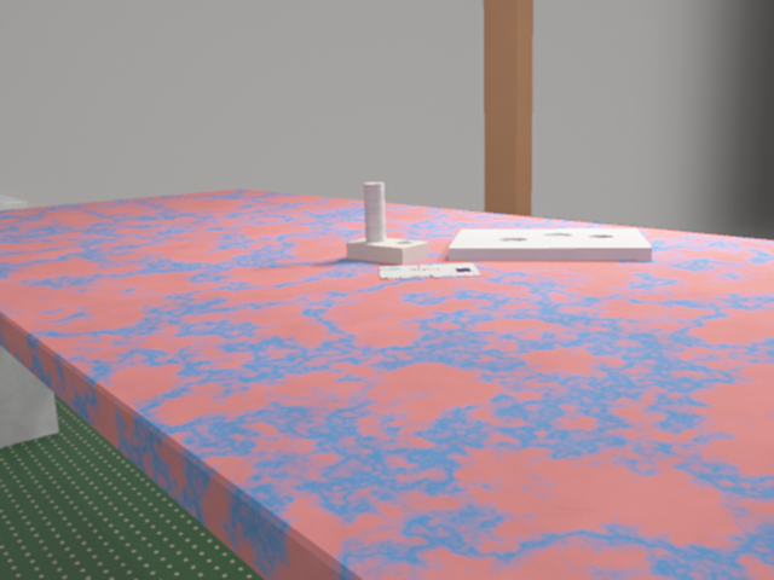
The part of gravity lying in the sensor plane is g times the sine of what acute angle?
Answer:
77°
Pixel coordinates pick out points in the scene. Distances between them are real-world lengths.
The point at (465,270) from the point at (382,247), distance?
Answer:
0.092 m
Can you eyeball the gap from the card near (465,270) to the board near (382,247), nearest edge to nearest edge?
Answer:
0.010 m
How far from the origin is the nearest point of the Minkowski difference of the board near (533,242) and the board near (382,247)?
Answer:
0.021 m
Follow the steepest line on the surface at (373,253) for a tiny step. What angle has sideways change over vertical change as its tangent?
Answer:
0°
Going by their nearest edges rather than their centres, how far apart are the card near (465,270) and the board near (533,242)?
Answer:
0.021 m
